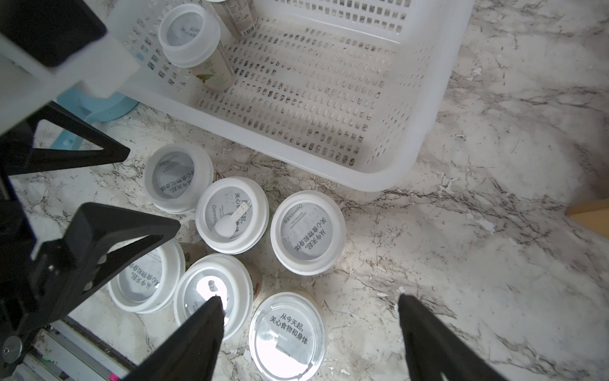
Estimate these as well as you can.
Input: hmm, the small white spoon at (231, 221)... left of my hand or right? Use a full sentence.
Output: Relative to the end effector, the small white spoon at (231, 221) falls on the left.
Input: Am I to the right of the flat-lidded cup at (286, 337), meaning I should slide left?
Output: Yes.
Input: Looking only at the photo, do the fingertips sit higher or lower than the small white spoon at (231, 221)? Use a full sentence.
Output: The fingertips are lower in the photo.
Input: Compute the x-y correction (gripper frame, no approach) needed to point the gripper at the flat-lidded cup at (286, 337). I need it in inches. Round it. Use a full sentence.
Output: The alignment correction needed for the flat-lidded cup at (286, 337) in the tool frame is 1 in to the left and 4 in down.
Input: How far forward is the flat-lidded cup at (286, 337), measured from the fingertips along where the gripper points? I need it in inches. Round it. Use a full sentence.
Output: The fingertips would come level with the flat-lidded cup at (286, 337) after a forward move of 2 in.
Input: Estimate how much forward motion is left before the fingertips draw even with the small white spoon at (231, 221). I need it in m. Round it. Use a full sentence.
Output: Depth-wise, along the approach, the small white spoon at (231, 221) lies in front of the fingers by 0.11 m.
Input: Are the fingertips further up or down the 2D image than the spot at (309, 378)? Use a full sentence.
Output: The fingertips are further up in the 2D image.
